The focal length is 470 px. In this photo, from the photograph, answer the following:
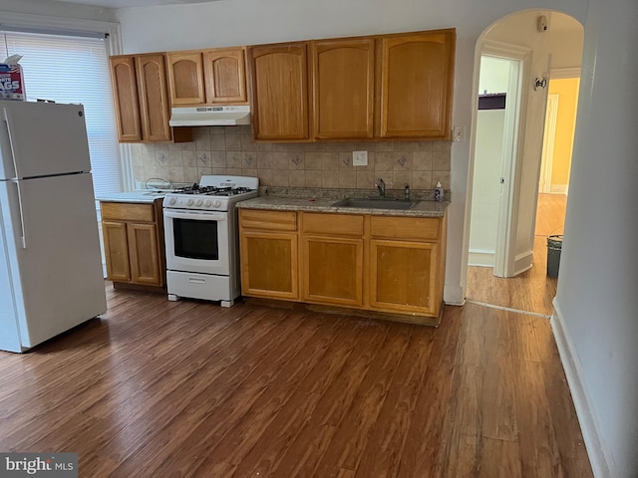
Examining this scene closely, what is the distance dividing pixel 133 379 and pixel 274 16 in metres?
3.14

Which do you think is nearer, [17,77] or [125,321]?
[17,77]

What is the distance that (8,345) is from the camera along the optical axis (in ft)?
10.5

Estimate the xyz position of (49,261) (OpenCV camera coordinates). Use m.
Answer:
(-1.88, 0.16, 3.28)

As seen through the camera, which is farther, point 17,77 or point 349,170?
point 349,170

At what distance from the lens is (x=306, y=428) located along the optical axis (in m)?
2.36

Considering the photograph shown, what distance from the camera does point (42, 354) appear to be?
3.19 meters

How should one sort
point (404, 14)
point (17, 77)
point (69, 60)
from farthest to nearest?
point (69, 60), point (404, 14), point (17, 77)

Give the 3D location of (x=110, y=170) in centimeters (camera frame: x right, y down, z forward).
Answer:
(-215, -70, 484)

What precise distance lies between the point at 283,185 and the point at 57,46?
246 cm

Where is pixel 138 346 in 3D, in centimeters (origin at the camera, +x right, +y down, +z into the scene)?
(-127, 75, 330)

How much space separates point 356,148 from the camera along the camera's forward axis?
405cm

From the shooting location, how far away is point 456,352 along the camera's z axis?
316cm

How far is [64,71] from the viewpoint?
442cm

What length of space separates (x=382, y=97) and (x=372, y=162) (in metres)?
0.63

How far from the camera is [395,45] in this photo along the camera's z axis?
3465mm

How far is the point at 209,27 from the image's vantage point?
4309mm

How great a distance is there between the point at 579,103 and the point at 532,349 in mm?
1716

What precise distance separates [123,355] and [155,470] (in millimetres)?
1273

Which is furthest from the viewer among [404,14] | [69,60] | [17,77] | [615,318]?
[69,60]

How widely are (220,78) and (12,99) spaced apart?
158cm

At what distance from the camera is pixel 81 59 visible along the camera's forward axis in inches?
177
